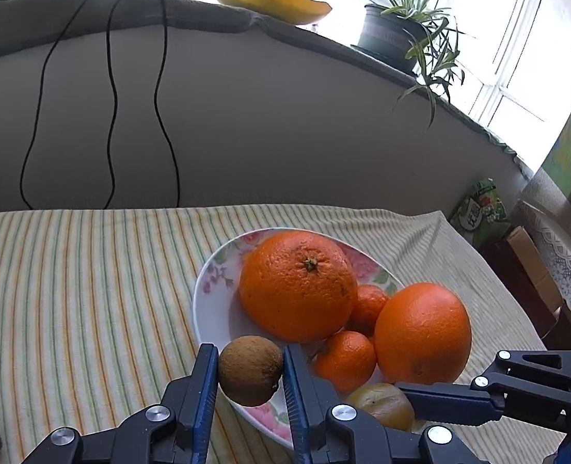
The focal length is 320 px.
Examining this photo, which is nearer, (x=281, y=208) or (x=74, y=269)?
(x=74, y=269)

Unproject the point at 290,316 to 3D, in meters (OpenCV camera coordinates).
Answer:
(0.003, 0.046, 0.171)

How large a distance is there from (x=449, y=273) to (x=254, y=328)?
30.0cm

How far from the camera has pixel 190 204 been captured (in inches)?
19.56

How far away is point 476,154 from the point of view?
2.336ft

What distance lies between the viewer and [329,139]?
1.698 feet

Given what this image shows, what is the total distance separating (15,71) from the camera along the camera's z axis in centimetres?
23.0

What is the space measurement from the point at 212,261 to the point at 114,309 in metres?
0.072

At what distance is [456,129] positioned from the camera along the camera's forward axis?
2.044 ft

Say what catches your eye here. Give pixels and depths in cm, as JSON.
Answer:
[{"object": "striped cloth", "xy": [50, 300], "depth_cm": 15.9}, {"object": "brown fruit", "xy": [250, 370], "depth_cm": 10.3}]

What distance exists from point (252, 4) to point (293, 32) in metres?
0.069

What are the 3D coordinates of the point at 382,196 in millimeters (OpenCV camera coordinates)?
(213, -80, 672)

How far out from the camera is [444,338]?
149mm

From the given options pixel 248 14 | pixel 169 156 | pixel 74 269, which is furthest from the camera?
pixel 169 156

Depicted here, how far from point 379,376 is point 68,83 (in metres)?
0.418

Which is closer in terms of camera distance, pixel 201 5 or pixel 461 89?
pixel 201 5

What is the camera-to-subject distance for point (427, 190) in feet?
2.373

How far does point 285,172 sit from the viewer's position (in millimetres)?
527
